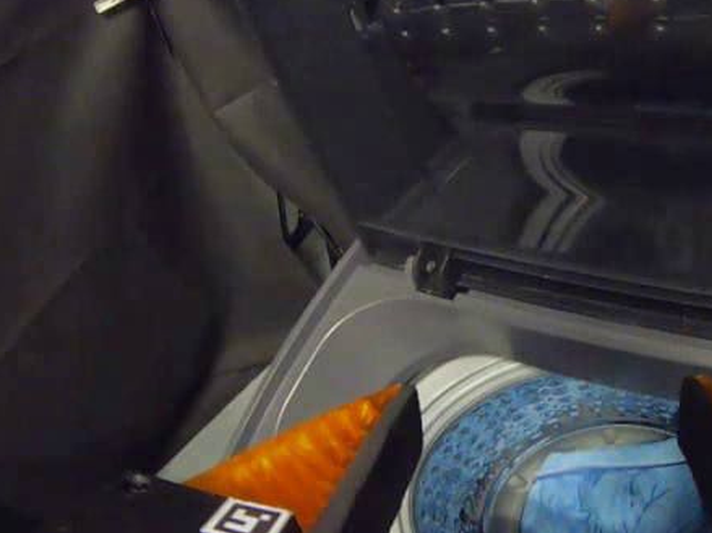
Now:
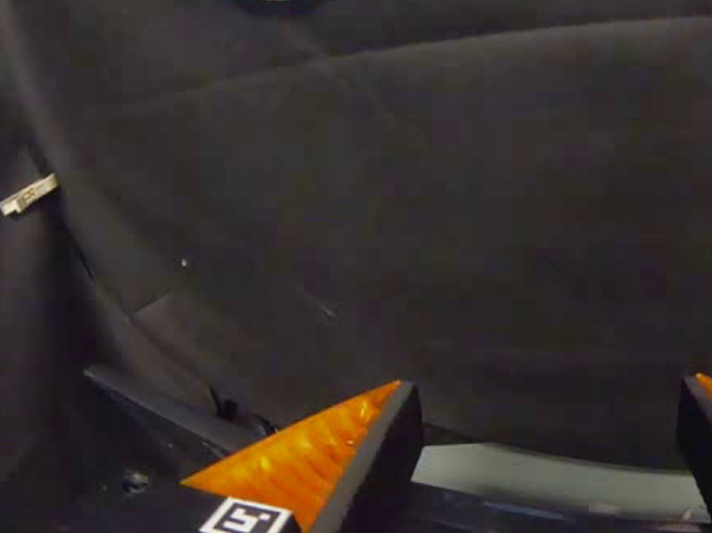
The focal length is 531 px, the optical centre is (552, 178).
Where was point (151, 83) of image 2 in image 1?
out of view
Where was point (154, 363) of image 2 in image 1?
[227, 166]
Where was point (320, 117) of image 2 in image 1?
out of view
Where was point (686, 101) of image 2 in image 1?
out of view
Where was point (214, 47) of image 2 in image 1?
out of view
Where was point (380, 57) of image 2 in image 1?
out of view
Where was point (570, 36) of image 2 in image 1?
out of view
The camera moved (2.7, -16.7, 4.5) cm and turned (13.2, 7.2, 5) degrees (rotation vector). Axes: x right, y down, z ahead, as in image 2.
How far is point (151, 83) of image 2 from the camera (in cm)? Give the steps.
Match in image 1: out of view, so can't triangulate
Depth by eye ≈ 44.7 cm
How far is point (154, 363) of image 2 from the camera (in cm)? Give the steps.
Match in image 1: (227, 166)
Lens distortion: too large to triangulate
Depth by eye ≈ 69.7 cm
